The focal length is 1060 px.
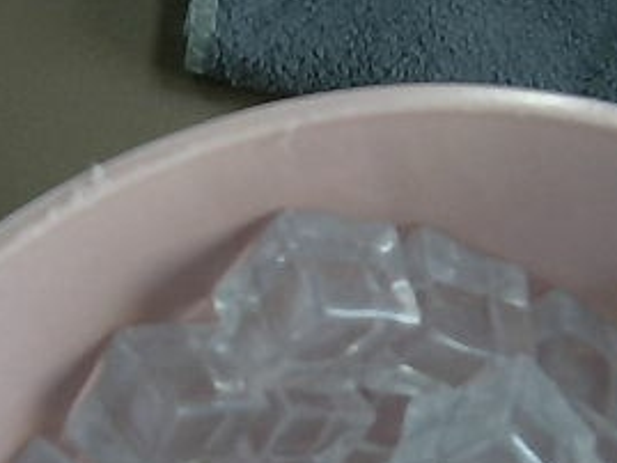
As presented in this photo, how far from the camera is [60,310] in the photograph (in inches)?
5.71

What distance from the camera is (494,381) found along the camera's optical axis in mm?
166

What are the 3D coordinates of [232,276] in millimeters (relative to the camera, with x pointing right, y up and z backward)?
(-12, -7, -164)

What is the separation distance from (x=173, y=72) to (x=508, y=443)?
4.89 inches

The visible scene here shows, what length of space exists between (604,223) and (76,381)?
0.280 feet

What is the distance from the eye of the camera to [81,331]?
0.155 m

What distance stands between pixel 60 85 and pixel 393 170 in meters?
0.111

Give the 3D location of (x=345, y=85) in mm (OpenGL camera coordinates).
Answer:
(8, 32, -243)

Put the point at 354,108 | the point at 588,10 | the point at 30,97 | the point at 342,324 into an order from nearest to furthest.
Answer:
the point at 354,108, the point at 342,324, the point at 30,97, the point at 588,10

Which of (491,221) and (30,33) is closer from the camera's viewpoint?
(491,221)

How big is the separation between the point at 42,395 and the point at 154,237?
3.4cm

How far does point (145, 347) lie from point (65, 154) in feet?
0.272

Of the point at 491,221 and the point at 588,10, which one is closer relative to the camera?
the point at 491,221

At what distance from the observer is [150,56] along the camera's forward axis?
9.67 inches

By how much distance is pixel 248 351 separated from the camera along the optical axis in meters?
0.163

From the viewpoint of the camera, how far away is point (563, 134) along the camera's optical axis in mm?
148

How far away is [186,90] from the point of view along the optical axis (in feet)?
0.803

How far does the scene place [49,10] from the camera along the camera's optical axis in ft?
0.802

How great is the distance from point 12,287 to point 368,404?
0.063 metres

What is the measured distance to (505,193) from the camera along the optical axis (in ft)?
0.527

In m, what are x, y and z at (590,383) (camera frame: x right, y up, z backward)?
(0.048, -0.026, -0.177)

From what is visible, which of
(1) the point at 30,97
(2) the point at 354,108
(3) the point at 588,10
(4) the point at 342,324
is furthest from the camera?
(3) the point at 588,10

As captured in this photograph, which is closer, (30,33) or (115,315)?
(115,315)
